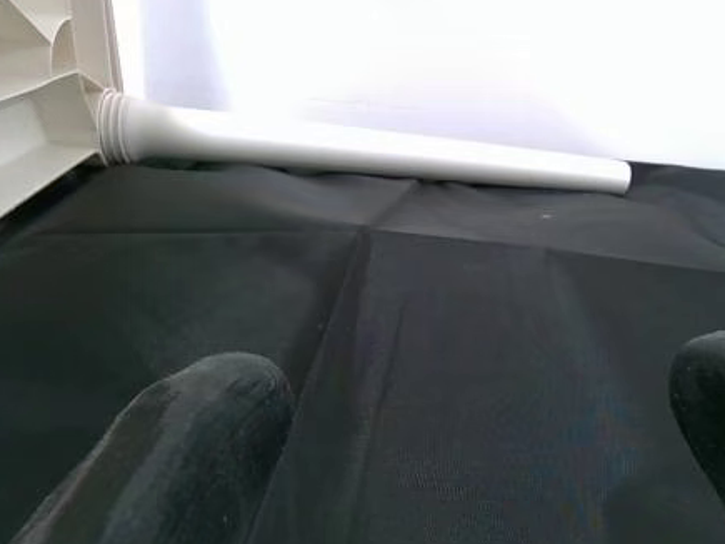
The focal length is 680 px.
> Guess how far point column 445, row 441 is from the lens.
approx. 0.207 metres
> Identify the one closer to the camera: point column 412, row 516 or point column 560, row 62.
point column 412, row 516
> If you stretched a string from point column 290, row 182 straight to point column 560, row 62, how long would it be?
approx. 0.264 metres
> Find which of point column 489, row 219 and point column 337, row 483 lies farther from the camera.
point column 489, row 219
> Looking at this photo, what's the depth of point column 237, row 234?
approx. 0.371 metres
